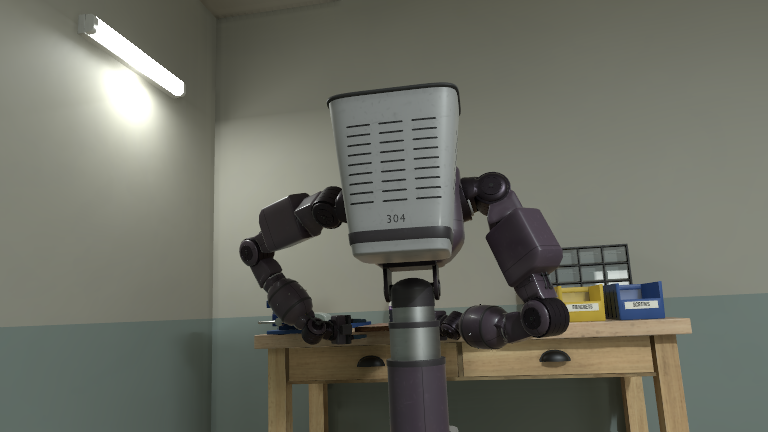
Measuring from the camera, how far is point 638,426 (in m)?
2.137

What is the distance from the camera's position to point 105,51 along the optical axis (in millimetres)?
1999

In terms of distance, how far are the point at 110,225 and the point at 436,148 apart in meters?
1.350

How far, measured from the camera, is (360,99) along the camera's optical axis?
1.333 m

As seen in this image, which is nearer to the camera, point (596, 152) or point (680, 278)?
point (680, 278)

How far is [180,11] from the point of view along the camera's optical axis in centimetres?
257.8

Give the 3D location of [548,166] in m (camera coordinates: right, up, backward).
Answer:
(0.776, 0.234, -2.486)

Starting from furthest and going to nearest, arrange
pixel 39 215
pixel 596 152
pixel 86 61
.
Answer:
pixel 596 152
pixel 86 61
pixel 39 215

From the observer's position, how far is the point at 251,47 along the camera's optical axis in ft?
9.457

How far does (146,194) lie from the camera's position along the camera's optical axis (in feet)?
7.213

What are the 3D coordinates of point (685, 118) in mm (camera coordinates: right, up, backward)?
(1380, 446, -2411)

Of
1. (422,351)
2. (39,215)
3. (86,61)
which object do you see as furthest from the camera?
(86,61)

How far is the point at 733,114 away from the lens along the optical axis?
93.57 inches

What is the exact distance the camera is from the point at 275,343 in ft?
6.353

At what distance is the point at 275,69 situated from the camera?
283.3cm

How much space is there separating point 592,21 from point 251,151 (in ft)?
6.004

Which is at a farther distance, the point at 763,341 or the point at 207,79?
the point at 207,79

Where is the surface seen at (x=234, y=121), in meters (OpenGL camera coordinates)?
(-0.801, 0.507, -2.825)

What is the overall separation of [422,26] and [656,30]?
1121 mm

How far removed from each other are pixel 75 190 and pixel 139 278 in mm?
462

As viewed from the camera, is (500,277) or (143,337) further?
(500,277)

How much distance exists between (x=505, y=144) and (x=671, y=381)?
1.256 m

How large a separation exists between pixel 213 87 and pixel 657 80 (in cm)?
223.9
